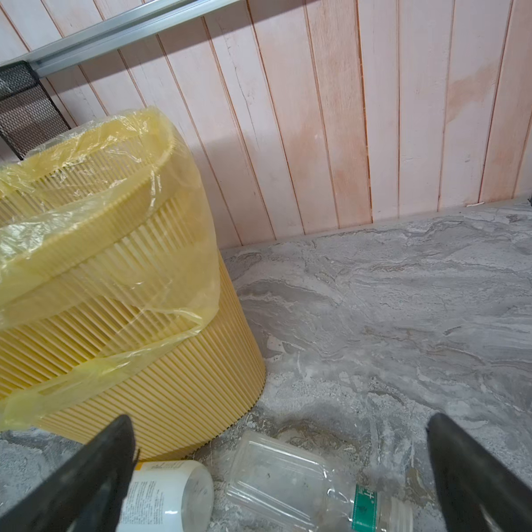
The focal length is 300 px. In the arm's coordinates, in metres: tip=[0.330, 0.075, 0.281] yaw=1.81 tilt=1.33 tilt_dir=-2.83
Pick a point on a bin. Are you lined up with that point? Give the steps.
Bin: pixel (132, 368)
Spot straight below the gripper: below the picture
Offset right in the picture ~ -0.143 m
Offset up in the picture ~ 0.082 m
Picture right, in the arm's axes = (cos(yaw), sin(yaw)) = (cos(1.81), sin(1.81)) = (-0.237, 0.972)
Picture up, in the arm's axes = (-sin(yaw), cos(yaw)) = (-0.972, -0.237)
Move = offset right * picture right + offset up * picture up = -0.143 * (-0.237, 0.972) + 0.082 * (-0.972, -0.237) = (-0.046, -0.158) m
New position = tip + move = (0.330, 0.075) + (-0.046, -0.158) = (0.284, -0.083) m
Length of the move = sqrt((-0.046)**2 + (-0.158)**2) = 0.165 m
Lined up (within 0.02 m)? 0.165 >= 0.02, so no
